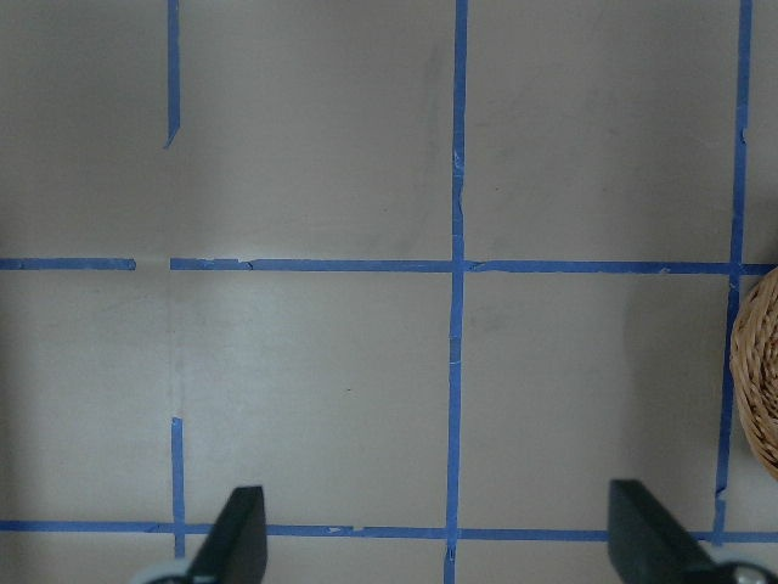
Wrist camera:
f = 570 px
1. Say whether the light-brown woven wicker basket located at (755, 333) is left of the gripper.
No
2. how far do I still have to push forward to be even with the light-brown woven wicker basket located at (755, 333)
Around 0.254m
